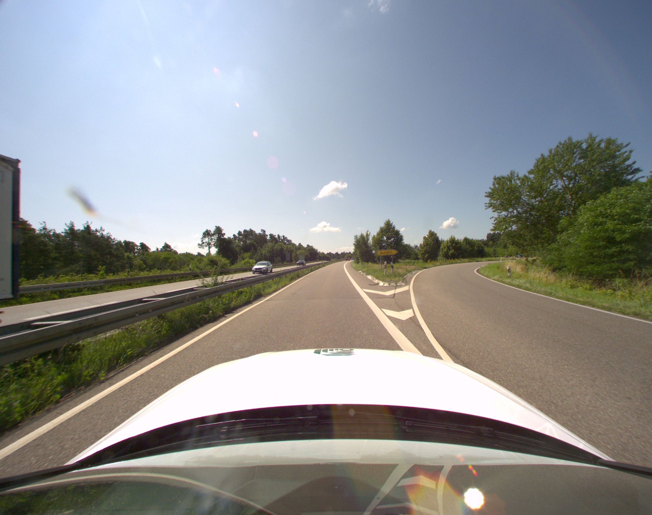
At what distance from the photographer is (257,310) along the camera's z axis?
7519mm

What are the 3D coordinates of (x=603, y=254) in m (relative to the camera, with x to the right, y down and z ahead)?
(17.65, -0.07, 15.81)

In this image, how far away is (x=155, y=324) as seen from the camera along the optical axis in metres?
5.11

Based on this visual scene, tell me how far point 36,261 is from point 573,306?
47.8ft

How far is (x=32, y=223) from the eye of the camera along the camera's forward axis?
576 cm

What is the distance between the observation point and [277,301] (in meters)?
9.31

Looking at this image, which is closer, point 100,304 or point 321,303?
point 321,303

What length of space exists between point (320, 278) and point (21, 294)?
602 inches

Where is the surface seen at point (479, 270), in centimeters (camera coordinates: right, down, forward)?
(1610, 151, 2633)

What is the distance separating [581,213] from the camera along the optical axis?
20.8 meters

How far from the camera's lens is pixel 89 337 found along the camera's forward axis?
3.54 meters

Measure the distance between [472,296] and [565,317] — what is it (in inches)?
130

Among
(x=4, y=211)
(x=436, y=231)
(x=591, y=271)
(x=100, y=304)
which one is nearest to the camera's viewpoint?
(x=4, y=211)

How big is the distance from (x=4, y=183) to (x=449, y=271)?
1035 inches

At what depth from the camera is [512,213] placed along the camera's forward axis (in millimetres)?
32408

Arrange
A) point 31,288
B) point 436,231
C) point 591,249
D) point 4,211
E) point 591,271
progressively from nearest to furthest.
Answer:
point 4,211 < point 31,288 < point 591,271 < point 591,249 < point 436,231

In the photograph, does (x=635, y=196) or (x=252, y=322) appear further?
(x=635, y=196)

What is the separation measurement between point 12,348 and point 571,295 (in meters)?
14.1

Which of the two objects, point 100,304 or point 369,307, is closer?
point 369,307

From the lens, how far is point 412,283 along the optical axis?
14085 mm

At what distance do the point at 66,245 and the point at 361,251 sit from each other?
40.7 meters

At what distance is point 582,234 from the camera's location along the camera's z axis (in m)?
18.1

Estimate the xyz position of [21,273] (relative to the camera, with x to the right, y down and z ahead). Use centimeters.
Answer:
(-701, 39, 553)
